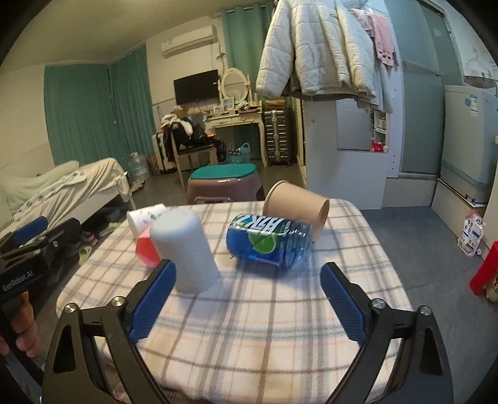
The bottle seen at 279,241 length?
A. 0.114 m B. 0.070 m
A
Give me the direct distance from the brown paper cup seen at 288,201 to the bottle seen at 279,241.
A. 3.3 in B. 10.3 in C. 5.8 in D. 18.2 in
A
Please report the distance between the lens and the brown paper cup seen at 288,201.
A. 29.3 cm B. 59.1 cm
A
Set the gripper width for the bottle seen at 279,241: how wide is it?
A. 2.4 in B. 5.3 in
A
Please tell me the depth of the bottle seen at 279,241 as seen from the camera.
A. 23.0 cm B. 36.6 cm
A
